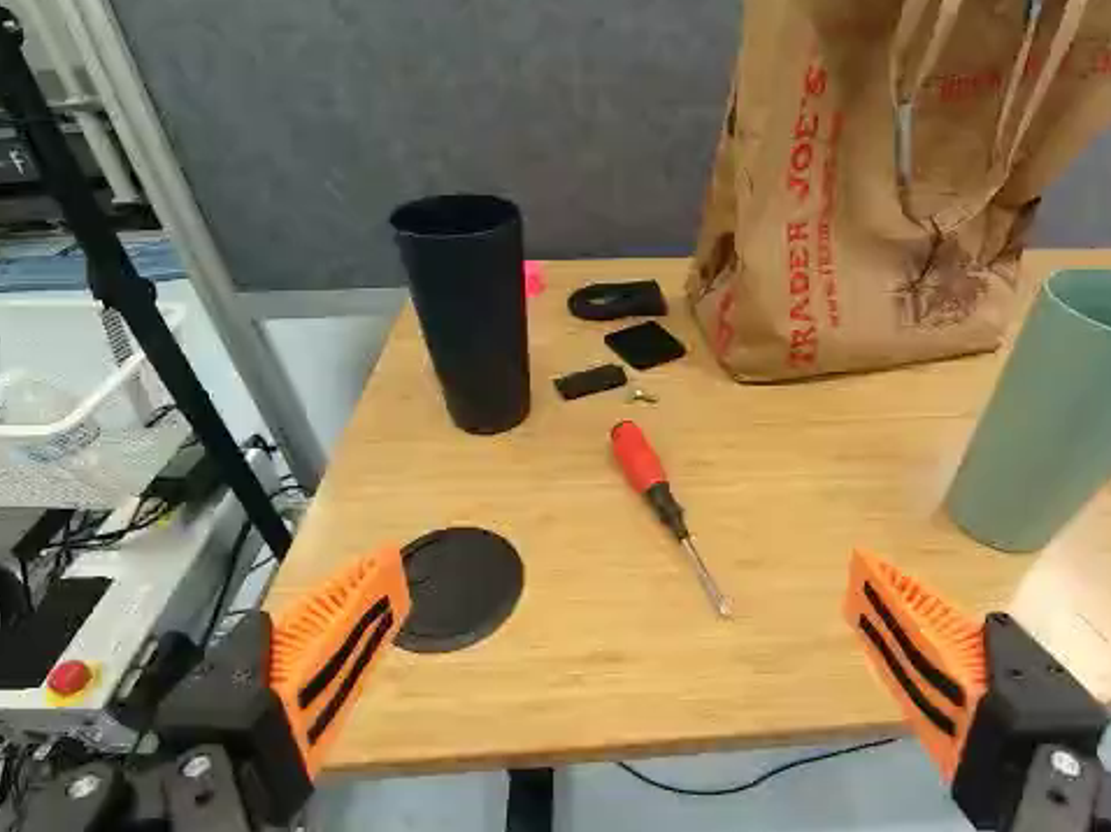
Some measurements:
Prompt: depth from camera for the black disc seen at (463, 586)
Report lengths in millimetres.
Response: Approx. 348 millimetres

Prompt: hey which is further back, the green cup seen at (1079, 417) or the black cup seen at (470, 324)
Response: The black cup

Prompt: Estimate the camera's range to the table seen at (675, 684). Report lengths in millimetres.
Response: Approx. 303 millimetres

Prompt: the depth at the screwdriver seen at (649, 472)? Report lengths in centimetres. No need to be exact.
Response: Approx. 40 centimetres

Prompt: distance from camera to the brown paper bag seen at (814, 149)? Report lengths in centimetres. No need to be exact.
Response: Approx. 44 centimetres

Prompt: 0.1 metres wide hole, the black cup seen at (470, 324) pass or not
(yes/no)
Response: Yes

